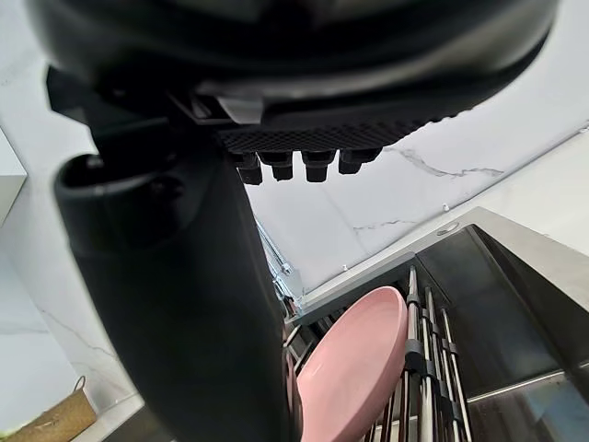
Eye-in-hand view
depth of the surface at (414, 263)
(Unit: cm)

I'd say 36 centimetres.

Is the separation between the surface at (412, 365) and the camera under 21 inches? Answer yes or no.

yes

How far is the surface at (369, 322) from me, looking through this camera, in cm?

Approximately 30 centimetres.

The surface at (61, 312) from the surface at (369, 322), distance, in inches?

Just about 44 inches.

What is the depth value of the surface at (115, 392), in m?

Approximately 0.90 metres.

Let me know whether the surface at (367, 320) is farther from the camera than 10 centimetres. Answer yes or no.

yes

